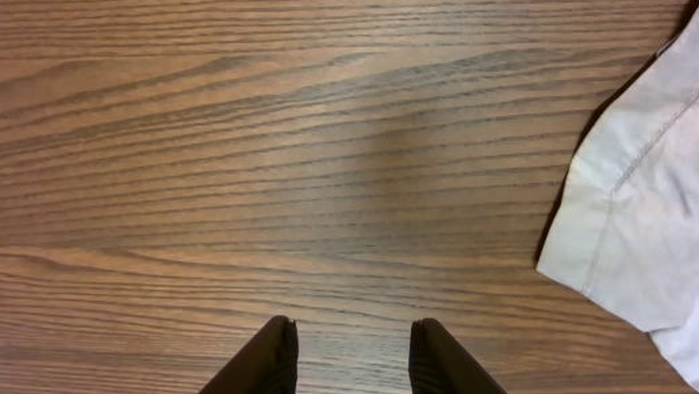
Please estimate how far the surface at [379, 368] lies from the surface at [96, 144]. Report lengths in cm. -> Approx. 22.8 cm.
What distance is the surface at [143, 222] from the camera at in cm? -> Approx. 28.1 cm.
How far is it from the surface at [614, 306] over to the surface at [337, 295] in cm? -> Approx. 15.7 cm.
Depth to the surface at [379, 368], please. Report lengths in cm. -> Approx. 28.4 cm.
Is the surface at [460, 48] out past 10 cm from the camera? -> Yes.
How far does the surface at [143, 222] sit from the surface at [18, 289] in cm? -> Approx. 10.7 cm.
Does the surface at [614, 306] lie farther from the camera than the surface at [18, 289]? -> No.
